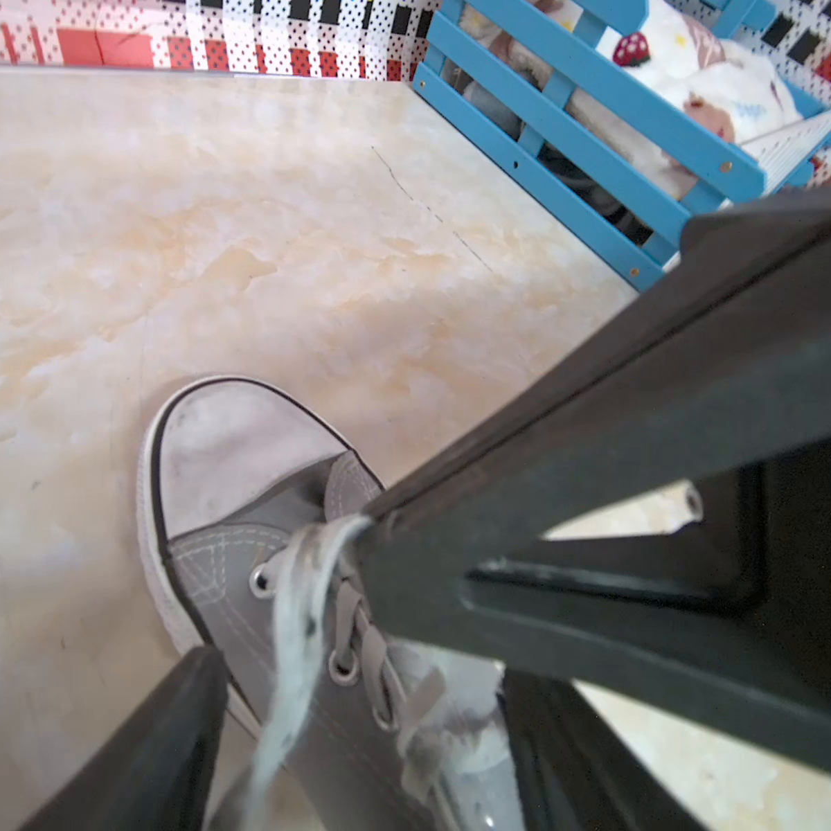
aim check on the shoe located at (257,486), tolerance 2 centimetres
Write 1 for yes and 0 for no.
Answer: 0
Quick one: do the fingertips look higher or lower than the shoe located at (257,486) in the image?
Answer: lower
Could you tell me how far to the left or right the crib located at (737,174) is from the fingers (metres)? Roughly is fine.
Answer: right: 0.24 metres
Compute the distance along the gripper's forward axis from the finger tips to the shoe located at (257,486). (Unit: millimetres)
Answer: 65 millimetres
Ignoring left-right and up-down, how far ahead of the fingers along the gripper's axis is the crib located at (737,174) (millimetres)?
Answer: 267 millimetres
